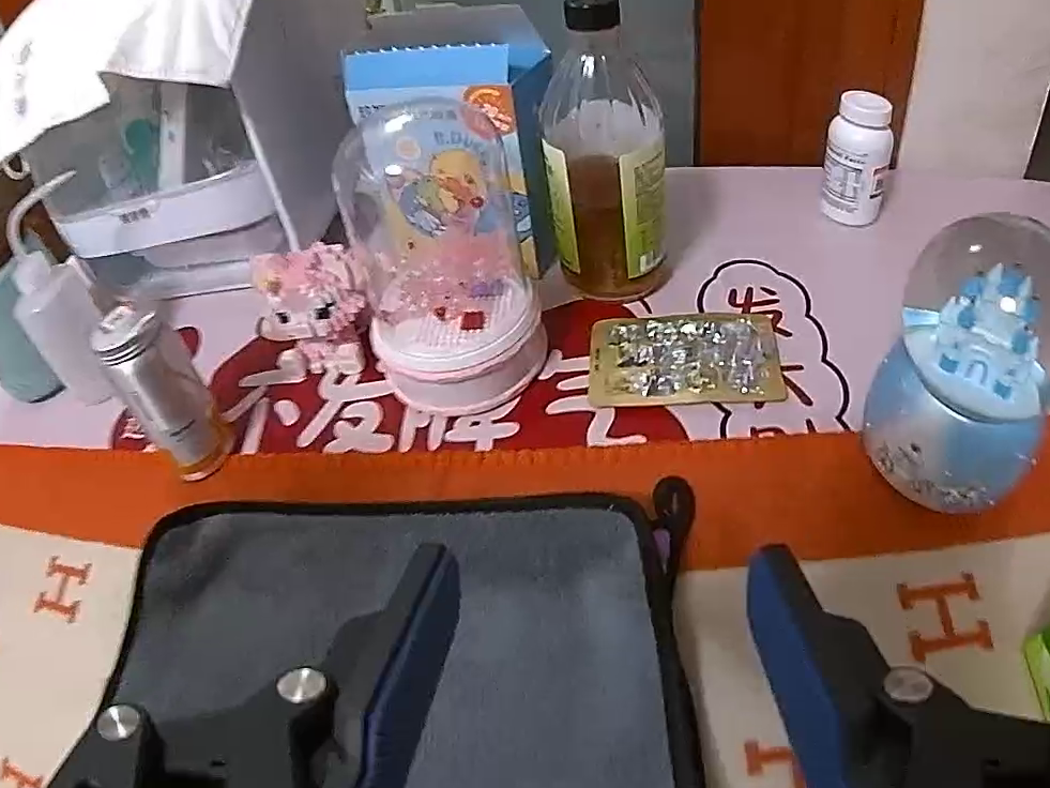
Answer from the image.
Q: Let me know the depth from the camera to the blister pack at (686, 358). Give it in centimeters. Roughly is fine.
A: Approximately 40 centimeters
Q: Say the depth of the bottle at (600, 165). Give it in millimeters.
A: Approximately 361 millimeters
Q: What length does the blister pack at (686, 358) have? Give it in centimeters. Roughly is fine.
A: Approximately 12 centimeters
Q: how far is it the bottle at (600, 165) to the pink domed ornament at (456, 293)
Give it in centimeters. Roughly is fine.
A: Approximately 11 centimeters
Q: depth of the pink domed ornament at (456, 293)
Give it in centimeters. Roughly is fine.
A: Approximately 36 centimeters
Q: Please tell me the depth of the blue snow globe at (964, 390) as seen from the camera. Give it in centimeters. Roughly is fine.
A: Approximately 28 centimeters
